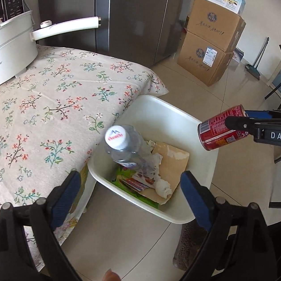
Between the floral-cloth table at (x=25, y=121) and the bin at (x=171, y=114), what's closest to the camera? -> the floral-cloth table
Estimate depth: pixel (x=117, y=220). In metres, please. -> 0.394 m
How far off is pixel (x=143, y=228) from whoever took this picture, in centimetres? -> 39.5 cm
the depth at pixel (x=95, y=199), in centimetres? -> 41.4 cm
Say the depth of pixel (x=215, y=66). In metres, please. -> 0.719 m
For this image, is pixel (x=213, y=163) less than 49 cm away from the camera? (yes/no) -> yes
